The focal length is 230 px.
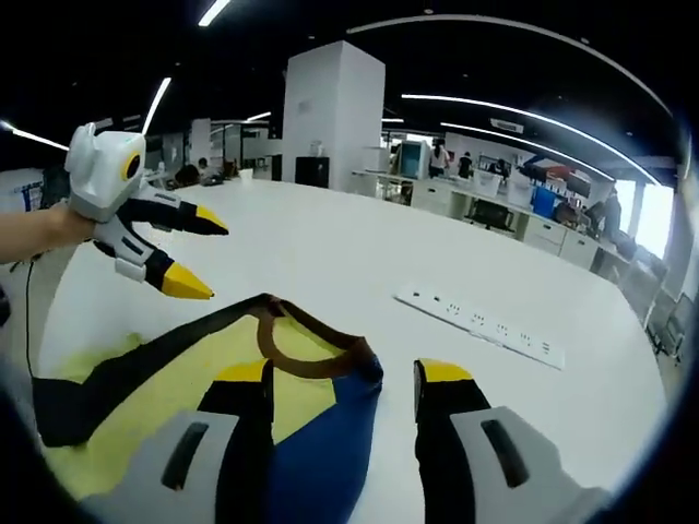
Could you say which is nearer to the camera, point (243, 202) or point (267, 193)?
point (243, 202)

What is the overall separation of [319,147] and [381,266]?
257.9cm

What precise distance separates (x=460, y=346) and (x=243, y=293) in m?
0.311

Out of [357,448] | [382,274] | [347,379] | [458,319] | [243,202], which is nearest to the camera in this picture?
[357,448]

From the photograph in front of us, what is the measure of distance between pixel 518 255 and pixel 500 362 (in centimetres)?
46.4

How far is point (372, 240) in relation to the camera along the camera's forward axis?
538mm

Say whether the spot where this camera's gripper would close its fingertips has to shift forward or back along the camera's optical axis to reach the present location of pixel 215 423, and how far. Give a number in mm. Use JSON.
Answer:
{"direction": "back", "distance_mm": 71}

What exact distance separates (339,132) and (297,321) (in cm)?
274.6

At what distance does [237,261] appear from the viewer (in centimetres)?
40.8

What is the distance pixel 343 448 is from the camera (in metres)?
0.133

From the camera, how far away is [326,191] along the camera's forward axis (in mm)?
1095

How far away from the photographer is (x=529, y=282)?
39.8 cm

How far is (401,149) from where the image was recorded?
7.137 feet

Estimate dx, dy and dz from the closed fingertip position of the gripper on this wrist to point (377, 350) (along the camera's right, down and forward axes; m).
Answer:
(0.027, 0.044, 0.117)

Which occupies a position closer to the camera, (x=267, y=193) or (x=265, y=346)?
(x=265, y=346)

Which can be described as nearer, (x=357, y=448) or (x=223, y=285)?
(x=357, y=448)

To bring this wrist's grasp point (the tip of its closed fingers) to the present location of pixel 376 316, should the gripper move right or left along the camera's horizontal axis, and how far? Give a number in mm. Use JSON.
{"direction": "right", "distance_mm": 32}

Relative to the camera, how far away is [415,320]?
294 millimetres

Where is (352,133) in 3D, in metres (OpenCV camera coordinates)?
(0.110, -1.654, 2.633)

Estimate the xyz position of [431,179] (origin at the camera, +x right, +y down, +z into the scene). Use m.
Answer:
(0.951, -0.899, 2.253)

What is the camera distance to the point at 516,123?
12.221ft

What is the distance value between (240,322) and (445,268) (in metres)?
0.381

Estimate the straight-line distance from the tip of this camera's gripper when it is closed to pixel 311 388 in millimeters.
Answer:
95

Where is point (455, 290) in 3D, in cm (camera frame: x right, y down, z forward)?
(19.2, 4.8, 36.0)

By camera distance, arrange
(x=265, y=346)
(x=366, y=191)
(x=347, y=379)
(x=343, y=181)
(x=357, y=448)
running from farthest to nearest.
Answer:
(x=366, y=191) > (x=343, y=181) > (x=265, y=346) > (x=347, y=379) > (x=357, y=448)

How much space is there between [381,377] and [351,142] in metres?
2.982

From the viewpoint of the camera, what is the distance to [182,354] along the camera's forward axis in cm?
18.4
